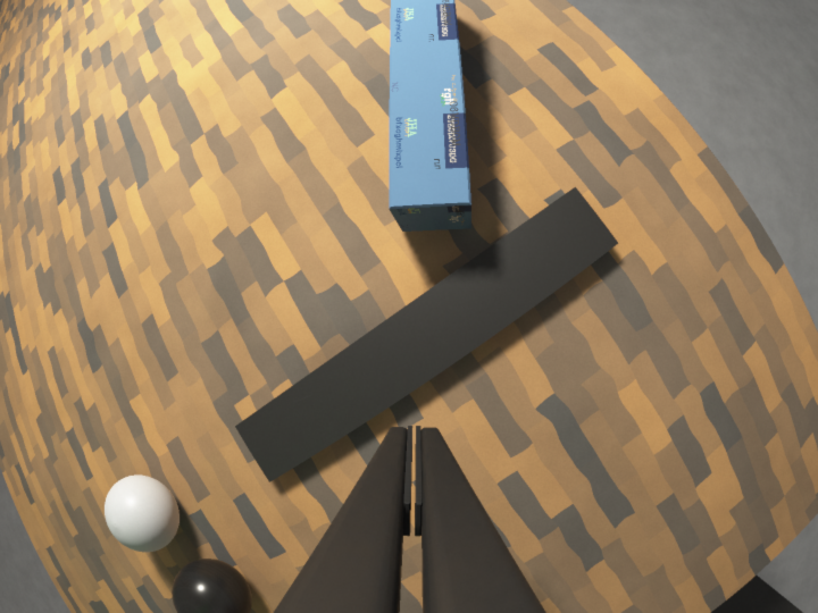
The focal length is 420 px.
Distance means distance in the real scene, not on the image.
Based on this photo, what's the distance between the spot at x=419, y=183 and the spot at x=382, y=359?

about 2.9 inches

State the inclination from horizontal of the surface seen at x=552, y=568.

about 0°

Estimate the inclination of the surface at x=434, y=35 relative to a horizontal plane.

about 0°

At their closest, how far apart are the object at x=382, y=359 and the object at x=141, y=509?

about 2.3 inches

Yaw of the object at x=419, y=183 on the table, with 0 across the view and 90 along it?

about 89°

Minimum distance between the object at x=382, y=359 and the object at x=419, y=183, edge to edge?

about 0.5 inches

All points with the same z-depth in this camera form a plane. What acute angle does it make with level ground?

about 10°

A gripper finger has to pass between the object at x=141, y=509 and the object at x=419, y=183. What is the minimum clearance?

about 7.1 inches

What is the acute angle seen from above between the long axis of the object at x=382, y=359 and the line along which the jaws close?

about 35°

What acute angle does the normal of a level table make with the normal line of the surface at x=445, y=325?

about 0°

